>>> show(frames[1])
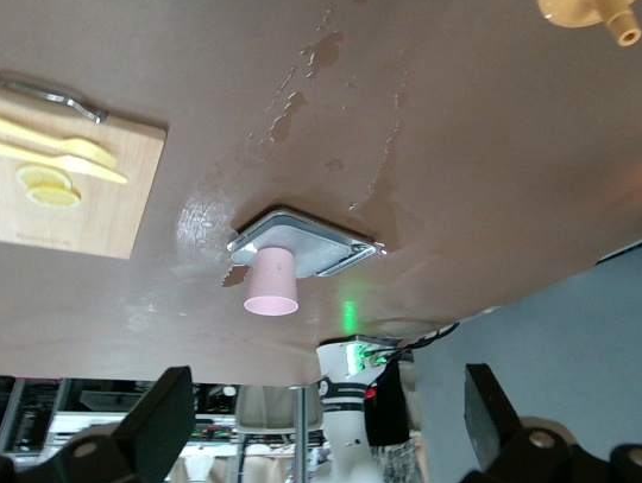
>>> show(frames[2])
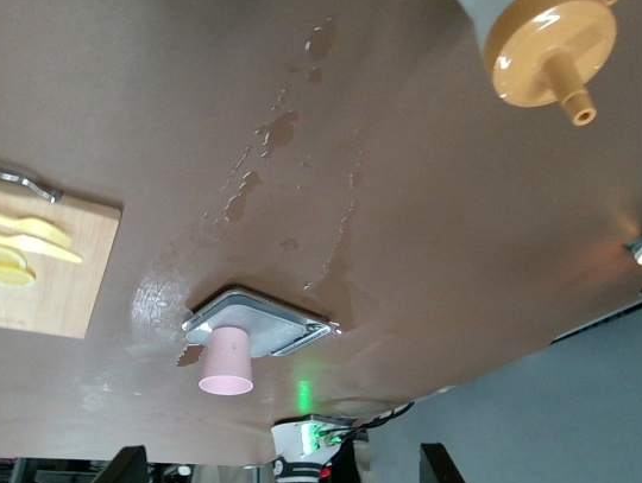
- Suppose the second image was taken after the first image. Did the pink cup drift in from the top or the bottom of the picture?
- The top
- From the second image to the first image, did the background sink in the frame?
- No
